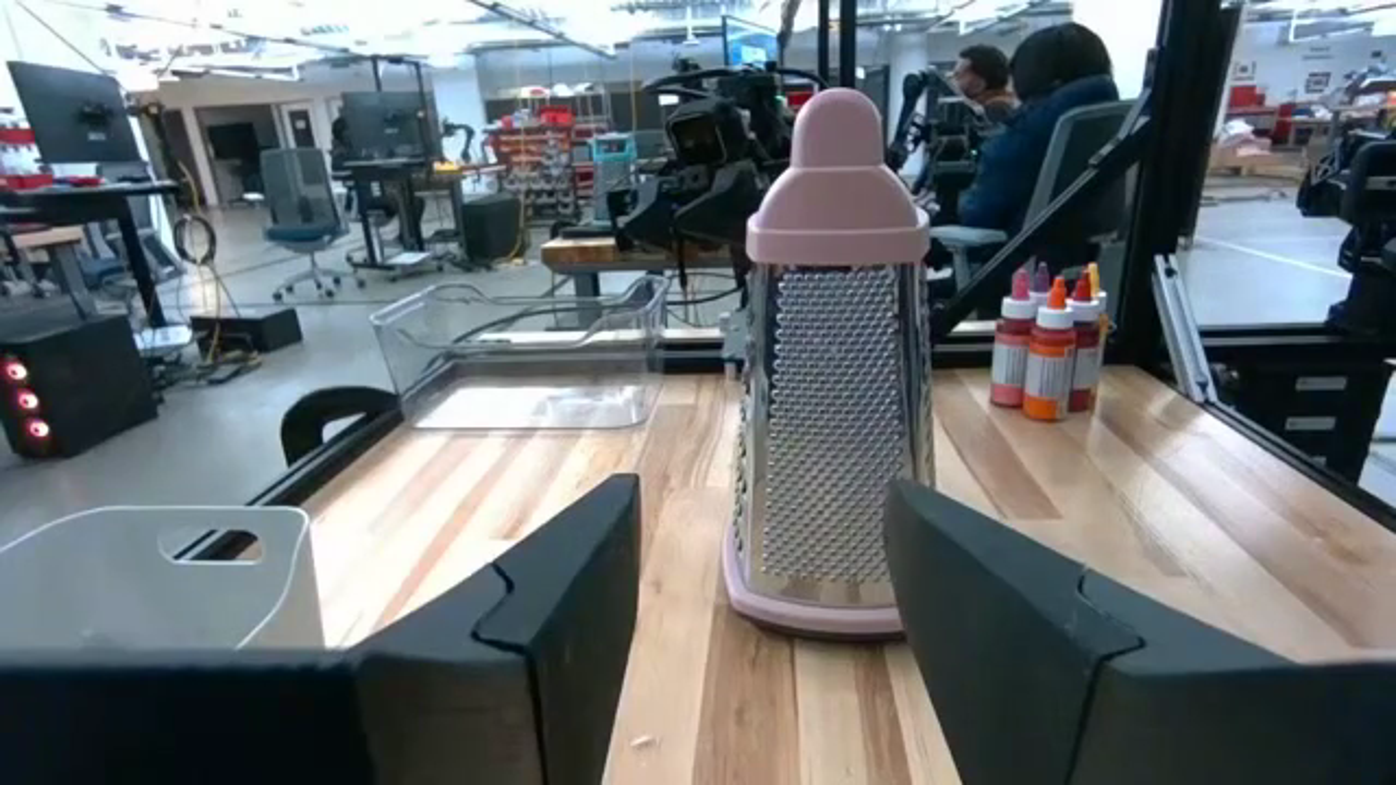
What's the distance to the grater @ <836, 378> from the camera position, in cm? 32.1
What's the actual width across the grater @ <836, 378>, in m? 0.084
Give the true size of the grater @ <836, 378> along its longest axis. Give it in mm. 252
